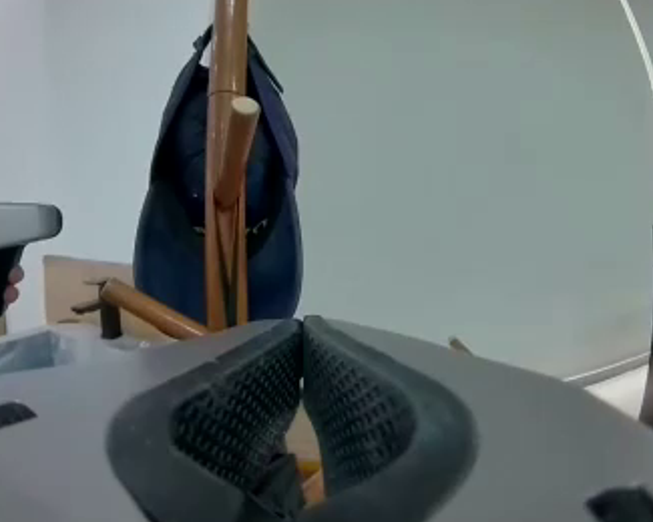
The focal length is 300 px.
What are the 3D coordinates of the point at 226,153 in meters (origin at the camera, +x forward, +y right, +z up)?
(0.171, -0.062, 0.064)

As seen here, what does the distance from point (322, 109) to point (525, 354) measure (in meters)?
1.144

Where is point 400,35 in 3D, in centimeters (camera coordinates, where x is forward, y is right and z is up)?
(89.3, 29.6, 80.6)

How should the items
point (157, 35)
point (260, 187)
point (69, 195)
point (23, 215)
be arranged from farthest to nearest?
point (69, 195) > point (157, 35) > point (260, 187) > point (23, 215)

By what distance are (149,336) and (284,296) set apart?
79.3cm

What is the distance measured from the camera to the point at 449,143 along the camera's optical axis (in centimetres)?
94.4

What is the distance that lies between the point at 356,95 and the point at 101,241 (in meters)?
1.094

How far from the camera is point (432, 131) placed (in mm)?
943

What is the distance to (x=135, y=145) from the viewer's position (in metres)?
0.910

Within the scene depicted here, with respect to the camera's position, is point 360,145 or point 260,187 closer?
point 260,187

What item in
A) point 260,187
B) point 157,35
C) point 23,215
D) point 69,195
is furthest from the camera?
point 69,195

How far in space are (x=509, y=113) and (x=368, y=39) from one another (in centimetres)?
58.5

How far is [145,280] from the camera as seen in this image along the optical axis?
22.9cm

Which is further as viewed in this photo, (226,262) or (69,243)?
(69,243)

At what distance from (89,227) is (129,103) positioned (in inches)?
19.95

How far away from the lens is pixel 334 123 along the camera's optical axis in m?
0.972

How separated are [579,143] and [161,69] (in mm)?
1586

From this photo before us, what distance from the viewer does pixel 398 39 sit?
0.896 m

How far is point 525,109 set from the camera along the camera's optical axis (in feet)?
2.933

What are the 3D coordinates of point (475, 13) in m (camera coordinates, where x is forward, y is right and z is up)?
(0.847, 0.609, 0.901)

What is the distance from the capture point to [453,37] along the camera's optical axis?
87.4 centimetres

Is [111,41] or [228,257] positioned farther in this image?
[111,41]

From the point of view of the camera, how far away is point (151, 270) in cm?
23.6
